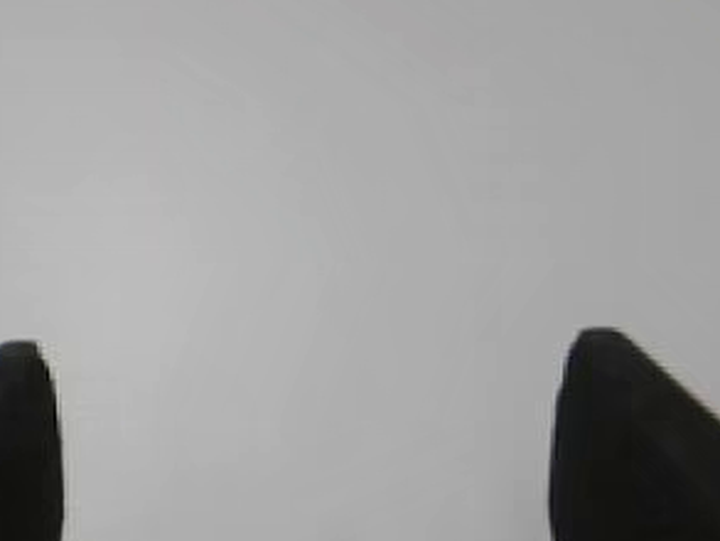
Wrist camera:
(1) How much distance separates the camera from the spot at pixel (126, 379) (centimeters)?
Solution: 33.2 cm
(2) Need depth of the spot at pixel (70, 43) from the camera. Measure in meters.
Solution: 0.373 m
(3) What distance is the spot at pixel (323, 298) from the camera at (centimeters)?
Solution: 34.0 cm
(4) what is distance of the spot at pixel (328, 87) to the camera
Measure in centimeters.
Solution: 36.5 cm
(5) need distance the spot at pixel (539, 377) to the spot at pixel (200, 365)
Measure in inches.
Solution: 3.6 in
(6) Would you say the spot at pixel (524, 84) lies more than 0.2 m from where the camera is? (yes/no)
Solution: yes
